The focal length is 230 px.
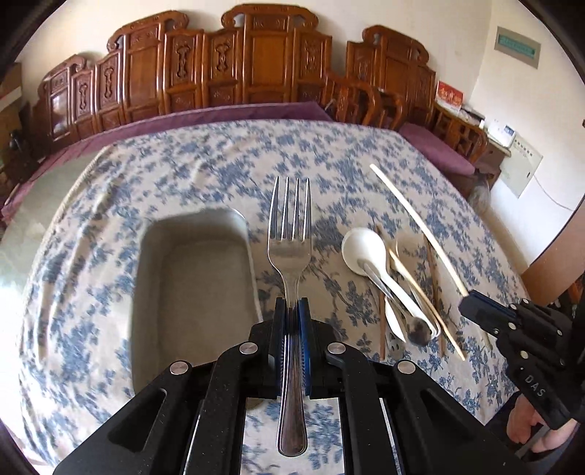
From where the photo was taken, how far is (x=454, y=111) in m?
1.103

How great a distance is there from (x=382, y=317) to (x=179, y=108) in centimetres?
131.7

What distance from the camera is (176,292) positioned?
233 mm

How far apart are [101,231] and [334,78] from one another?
1.166 metres

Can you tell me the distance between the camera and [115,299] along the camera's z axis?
214mm

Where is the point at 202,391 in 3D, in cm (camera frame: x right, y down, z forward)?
(-3.3, 5.2, 6.5)

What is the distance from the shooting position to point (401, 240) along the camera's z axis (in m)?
0.326

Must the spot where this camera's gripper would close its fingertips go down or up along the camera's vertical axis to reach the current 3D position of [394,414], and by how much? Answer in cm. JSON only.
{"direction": "down", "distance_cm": 1.8}

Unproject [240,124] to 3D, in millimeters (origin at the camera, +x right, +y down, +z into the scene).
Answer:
(-143, -345, 545)

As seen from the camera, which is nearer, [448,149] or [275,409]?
[275,409]

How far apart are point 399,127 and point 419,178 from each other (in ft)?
1.405

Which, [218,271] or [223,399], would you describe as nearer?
[223,399]

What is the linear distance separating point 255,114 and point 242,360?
3.523ft

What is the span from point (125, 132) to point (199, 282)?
1113 millimetres

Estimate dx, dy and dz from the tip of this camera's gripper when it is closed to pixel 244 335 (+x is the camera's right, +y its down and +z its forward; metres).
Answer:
(-0.049, 0.055, 0.085)

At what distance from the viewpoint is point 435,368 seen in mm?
202

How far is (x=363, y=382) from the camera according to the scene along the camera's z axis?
61mm

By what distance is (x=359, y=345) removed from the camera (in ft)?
0.722

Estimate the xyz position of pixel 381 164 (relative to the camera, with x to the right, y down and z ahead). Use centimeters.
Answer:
(21.1, -20.0, 47.8)

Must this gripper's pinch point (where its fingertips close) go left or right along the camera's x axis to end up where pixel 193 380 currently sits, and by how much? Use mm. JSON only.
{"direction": "left", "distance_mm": 36}

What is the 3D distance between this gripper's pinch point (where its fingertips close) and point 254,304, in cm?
11.8

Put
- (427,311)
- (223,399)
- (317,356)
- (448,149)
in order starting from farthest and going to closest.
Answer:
(448,149) → (427,311) → (317,356) → (223,399)

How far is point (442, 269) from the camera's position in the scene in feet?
0.978

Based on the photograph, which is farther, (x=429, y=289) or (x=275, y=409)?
(x=429, y=289)

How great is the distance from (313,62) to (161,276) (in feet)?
4.262

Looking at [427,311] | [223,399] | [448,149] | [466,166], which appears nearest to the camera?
[223,399]

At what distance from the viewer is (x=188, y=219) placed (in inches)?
9.64
